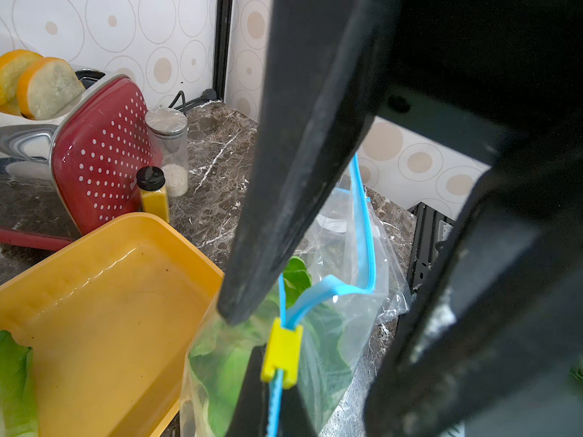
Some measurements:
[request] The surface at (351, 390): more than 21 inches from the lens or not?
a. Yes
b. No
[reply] b. No
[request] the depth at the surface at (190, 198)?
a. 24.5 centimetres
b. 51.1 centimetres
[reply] b. 51.1 centimetres
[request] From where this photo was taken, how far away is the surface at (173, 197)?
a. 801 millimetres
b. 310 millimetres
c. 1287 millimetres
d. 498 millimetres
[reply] d. 498 millimetres
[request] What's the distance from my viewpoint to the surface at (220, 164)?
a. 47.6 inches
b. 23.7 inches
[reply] b. 23.7 inches
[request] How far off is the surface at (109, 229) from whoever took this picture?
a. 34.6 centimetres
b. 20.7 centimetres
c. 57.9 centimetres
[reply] a. 34.6 centimetres
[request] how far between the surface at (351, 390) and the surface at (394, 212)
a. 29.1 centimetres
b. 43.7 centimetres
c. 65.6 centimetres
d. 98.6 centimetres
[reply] b. 43.7 centimetres
